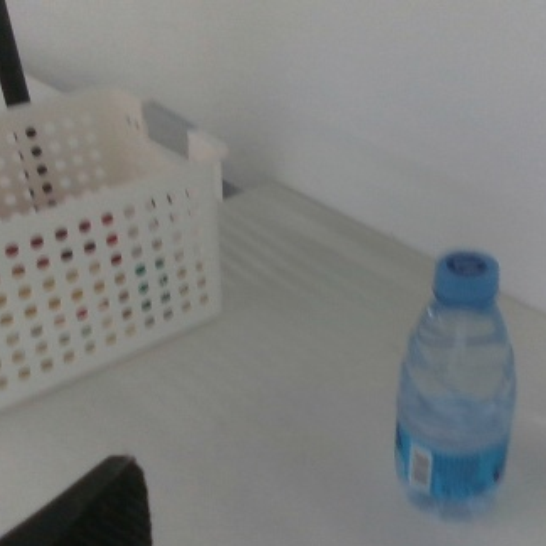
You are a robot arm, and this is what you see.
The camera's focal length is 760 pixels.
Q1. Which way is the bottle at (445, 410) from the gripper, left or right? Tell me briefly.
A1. Hmm, right.

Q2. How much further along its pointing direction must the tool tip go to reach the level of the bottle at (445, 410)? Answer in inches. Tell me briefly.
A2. Approximately 9.7 inches.

